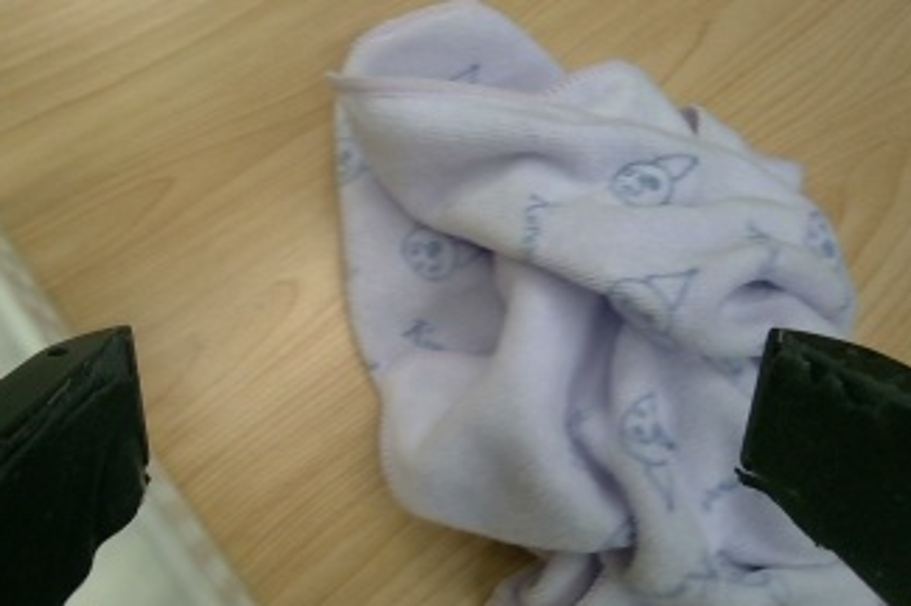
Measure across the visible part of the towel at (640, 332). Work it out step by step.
Actual size: about 15.9 cm
Edge pixels: (365, 360), (853, 311)
Size in pixels = sqrt((853 - 365)^2 + (360 - 311)^2) = 490 px
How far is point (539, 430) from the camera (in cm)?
17.2
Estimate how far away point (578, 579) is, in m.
0.196
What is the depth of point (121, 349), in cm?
8.2
